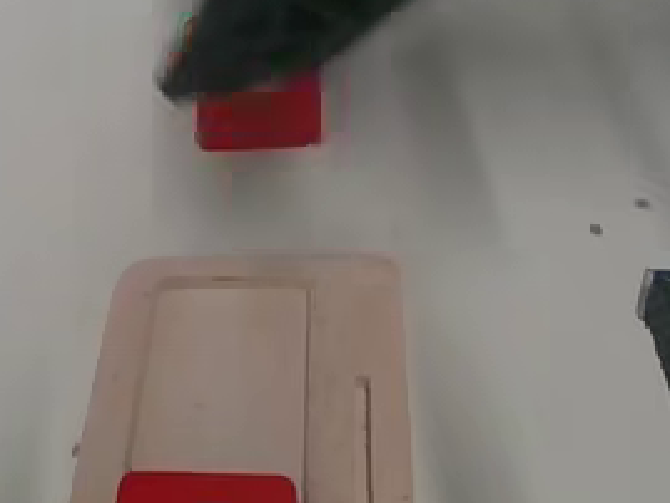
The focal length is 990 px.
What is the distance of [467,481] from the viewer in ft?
0.618

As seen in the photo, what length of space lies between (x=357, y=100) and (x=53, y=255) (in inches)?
3.59

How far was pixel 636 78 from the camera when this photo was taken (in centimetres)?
27.0

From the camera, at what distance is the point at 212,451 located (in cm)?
18.0

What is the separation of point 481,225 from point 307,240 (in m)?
0.041

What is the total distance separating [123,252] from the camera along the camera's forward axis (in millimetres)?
228

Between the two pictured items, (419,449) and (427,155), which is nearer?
(419,449)

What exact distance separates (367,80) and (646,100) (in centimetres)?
7.3

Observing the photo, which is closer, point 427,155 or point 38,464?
point 38,464

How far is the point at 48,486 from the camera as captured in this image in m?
0.185

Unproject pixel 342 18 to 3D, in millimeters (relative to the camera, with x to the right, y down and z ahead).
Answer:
(1, -46, 194)

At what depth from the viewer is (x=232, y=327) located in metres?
0.200

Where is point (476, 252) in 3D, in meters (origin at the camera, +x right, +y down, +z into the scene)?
(0.032, 0.000, 0.228)

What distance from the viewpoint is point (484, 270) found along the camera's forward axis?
8.84 inches

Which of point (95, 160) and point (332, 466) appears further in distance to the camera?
point (95, 160)

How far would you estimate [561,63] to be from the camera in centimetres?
27.5

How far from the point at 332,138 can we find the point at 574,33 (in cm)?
8.0

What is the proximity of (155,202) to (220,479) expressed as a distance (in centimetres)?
8.9

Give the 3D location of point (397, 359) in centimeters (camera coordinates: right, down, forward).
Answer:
(1.2, 2.1, 19.4)

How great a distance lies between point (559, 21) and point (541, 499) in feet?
0.499

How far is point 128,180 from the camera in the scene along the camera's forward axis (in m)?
0.245
